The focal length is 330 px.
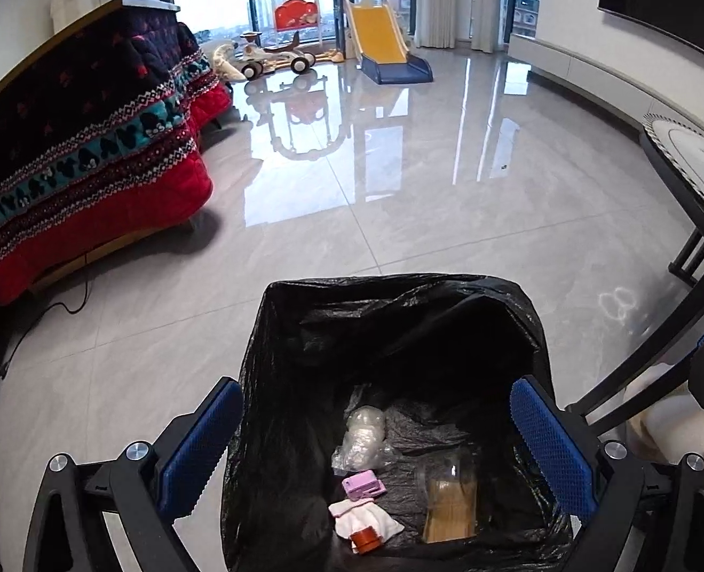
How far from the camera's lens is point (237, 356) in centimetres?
58.7

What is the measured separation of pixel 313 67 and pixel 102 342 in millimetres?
2384

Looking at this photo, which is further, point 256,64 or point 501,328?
point 256,64

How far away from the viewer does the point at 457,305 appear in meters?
0.329

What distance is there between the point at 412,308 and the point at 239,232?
59.3 cm

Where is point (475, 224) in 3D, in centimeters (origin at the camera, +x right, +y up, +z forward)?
(30.9, 15.8, 78.3)

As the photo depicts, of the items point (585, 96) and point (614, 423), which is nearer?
point (614, 423)

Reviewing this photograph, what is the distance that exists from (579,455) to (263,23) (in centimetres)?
303.1

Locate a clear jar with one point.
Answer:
(450, 482)

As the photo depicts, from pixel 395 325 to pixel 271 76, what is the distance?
2.422 meters

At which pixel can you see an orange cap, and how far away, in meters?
(366,539), 0.336 meters

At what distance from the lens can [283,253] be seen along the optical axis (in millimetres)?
758

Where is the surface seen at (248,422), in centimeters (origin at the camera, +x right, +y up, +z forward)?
(-10.6, -13.4, 29.9)

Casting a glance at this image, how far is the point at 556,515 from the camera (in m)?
0.208

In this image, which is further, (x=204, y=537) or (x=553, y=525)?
(x=204, y=537)

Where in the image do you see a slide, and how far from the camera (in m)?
(378, 37), 1.879 m

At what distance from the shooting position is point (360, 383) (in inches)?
18.76

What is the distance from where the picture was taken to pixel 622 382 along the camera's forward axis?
0.327 m

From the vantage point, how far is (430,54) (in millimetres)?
2443

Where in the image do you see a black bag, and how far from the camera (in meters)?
(270, 383), 0.361 meters

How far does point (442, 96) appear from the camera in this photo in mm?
1494
